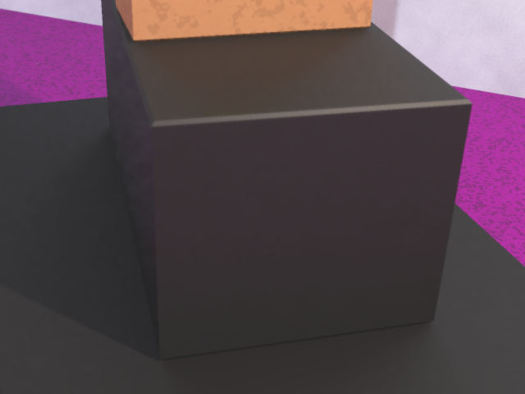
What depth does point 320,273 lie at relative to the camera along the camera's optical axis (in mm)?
185

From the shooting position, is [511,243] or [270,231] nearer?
[270,231]

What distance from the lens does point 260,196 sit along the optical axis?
0.170 m

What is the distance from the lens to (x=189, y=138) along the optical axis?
0.522ft

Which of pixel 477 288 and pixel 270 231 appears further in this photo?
pixel 477 288

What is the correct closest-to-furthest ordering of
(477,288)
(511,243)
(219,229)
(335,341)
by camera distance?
(219,229)
(335,341)
(477,288)
(511,243)

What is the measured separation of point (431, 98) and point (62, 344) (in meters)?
0.104

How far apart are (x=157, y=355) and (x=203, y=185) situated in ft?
0.156

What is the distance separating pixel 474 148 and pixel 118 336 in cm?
21.6

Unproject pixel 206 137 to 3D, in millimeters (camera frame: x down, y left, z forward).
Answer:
(-12, 11, 160)

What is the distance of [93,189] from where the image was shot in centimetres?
25.7

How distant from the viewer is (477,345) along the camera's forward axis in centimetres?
19.5

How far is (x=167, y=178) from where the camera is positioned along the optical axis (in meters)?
0.162

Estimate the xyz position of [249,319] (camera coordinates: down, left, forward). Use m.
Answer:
(0.029, 0.003, 0.186)

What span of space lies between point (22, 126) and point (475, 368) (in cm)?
19.1

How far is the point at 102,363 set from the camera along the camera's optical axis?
0.184 meters

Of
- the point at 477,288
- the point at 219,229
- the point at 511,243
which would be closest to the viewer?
the point at 219,229

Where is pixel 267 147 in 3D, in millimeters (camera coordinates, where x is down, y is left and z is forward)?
(-10, -1, 165)

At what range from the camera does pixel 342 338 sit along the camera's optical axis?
0.195 meters

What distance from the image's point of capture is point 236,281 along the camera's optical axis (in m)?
0.180

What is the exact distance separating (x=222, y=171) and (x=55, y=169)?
12.1 cm

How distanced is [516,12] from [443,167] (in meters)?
0.246

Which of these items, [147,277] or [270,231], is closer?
[270,231]
